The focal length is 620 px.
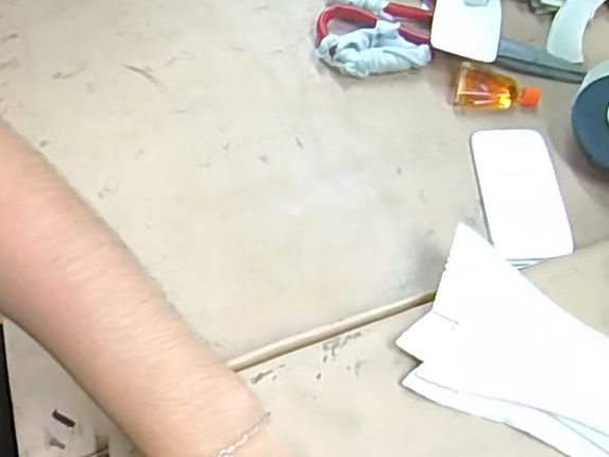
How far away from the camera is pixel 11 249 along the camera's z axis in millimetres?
269

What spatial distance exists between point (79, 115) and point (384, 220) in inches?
9.69

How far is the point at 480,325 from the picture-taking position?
0.35 meters

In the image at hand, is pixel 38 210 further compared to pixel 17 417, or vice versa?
pixel 17 417

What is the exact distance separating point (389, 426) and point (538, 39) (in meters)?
0.34

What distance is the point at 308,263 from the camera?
1.361 ft

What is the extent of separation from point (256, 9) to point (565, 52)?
25.6cm

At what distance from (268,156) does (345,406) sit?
19.4cm

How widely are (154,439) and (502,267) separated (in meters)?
0.22

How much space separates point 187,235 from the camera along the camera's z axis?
16.48 inches

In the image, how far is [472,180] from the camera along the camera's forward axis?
44.3cm

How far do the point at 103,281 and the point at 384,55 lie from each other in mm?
300

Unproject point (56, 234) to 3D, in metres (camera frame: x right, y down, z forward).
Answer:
(-0.110, 0.003, 0.276)

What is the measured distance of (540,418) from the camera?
32.3cm

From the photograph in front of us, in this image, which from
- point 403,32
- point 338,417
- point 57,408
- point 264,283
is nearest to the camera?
point 338,417

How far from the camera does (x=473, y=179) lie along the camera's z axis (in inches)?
17.48

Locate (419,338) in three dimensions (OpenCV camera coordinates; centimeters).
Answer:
(6.3, 6.1, 34.2)

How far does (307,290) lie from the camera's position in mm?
406

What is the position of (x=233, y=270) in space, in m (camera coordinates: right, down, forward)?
(-0.047, 0.028, 0.410)

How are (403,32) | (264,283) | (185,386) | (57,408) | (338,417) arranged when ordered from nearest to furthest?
(185,386) < (338,417) < (57,408) < (264,283) < (403,32)

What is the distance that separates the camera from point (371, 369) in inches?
13.47

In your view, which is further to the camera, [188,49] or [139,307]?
[188,49]

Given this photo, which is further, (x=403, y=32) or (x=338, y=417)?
(x=403, y=32)
